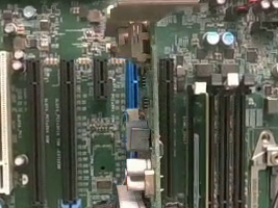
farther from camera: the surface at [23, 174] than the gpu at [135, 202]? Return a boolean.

True

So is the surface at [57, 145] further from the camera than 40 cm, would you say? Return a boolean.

False

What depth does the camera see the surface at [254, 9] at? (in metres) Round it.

Approx. 0.27 m.

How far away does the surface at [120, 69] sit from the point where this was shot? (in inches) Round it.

Approx. 10 in.

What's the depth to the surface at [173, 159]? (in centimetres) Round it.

Approx. 27 cm.

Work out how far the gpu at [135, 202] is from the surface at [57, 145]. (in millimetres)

Approx. 117 mm.

